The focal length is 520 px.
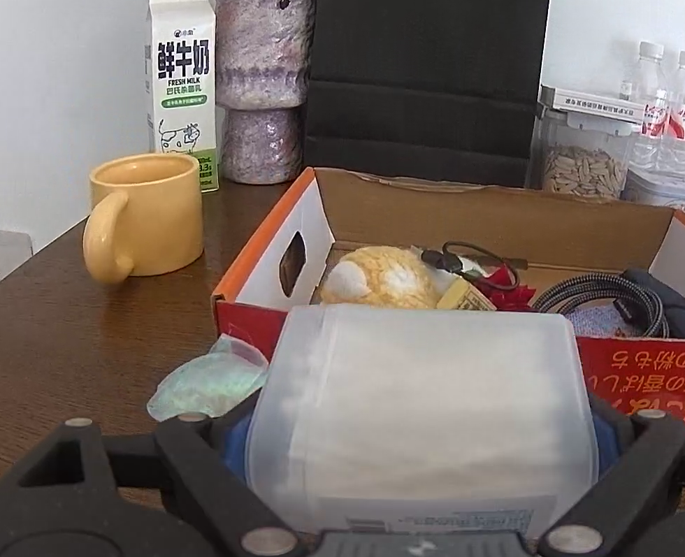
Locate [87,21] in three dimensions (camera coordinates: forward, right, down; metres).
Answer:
(0.659, -0.406, -0.380)

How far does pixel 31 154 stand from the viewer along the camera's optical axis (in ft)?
2.54

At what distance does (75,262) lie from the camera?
41.6 cm

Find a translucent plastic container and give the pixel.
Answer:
(419,409)

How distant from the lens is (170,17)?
1.595 feet

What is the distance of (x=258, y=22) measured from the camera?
51.7cm

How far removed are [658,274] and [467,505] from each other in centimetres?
40.0

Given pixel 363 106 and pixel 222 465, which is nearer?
pixel 222 465

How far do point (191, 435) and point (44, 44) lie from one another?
85.3 cm

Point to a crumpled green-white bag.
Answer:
(206, 388)

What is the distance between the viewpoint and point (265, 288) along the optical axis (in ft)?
0.92

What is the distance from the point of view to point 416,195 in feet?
1.38

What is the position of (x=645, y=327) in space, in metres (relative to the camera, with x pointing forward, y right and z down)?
(0.280, 0.184, 0.032)

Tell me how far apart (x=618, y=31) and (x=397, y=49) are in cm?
30.7

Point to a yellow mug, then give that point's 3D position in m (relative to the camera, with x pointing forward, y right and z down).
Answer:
[144,216], at (0.372, -0.151, -0.045)

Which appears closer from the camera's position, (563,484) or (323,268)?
(563,484)

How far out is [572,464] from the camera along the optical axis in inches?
3.86

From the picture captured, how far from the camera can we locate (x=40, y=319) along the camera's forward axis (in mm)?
334

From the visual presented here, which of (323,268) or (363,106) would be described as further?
(363,106)

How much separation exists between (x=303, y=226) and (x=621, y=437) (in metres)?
0.29

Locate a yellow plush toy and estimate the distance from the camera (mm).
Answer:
(381, 275), 269 mm
